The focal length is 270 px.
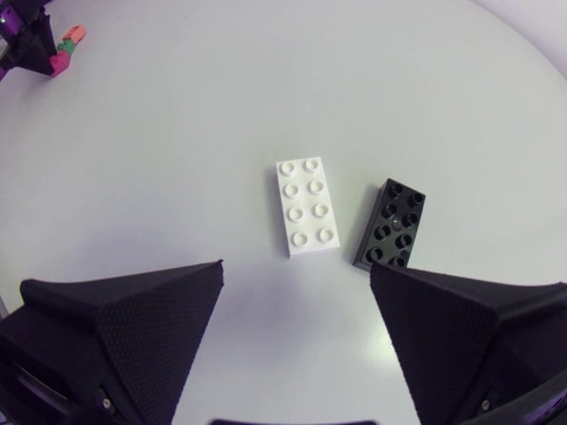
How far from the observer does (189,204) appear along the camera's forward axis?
0.622 feet

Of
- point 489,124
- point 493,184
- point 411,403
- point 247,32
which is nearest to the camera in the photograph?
point 411,403

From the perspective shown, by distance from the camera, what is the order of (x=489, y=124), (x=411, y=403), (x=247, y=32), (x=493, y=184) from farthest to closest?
(x=247, y=32) → (x=489, y=124) → (x=493, y=184) → (x=411, y=403)

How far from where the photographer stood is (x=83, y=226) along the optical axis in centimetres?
18.4

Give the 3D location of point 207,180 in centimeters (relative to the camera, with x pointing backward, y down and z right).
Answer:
(-19.6, -2.4, -5.7)

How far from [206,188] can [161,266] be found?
0.066 metres

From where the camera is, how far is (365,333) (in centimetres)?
16.2

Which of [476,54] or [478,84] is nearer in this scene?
[478,84]

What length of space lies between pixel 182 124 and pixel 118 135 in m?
0.068

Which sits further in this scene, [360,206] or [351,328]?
[360,206]

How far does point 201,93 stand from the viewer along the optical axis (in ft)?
0.729

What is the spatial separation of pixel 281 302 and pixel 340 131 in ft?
0.457

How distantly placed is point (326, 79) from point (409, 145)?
0.098m

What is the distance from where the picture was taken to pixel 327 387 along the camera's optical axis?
150 millimetres

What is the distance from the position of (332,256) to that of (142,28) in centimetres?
37.3

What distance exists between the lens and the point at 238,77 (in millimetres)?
228

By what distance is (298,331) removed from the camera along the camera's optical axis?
16.3cm

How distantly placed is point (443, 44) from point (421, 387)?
37.8cm

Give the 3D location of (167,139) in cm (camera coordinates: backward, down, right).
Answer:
(-20.7, -6.0, -9.9)

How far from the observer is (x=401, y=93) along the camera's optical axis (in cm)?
22.4

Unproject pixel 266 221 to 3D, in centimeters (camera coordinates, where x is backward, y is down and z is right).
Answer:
(-18.6, 0.6, -1.2)

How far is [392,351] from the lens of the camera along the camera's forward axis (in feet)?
0.514

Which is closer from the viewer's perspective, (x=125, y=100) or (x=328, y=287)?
(x=328, y=287)
